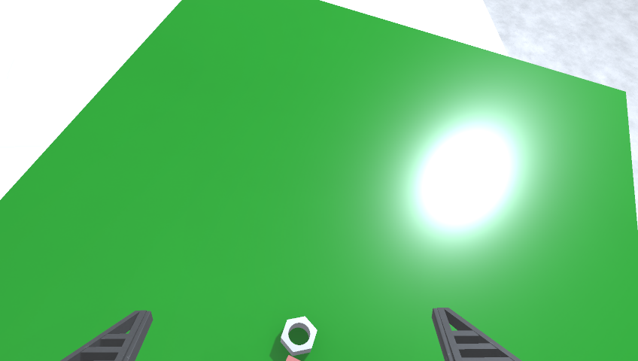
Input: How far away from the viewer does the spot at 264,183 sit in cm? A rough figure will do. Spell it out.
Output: twenty-three centimetres
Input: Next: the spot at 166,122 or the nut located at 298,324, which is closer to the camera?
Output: the nut located at 298,324
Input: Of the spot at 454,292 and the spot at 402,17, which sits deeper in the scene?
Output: the spot at 402,17
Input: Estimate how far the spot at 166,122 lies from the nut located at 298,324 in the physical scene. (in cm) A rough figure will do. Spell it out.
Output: thirteen centimetres
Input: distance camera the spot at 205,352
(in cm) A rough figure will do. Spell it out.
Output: eighteen centimetres
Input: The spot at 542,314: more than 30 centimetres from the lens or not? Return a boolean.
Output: false
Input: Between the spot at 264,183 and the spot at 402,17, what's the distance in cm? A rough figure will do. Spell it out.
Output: seventeen centimetres
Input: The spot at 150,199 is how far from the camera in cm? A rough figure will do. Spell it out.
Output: twenty-one centimetres
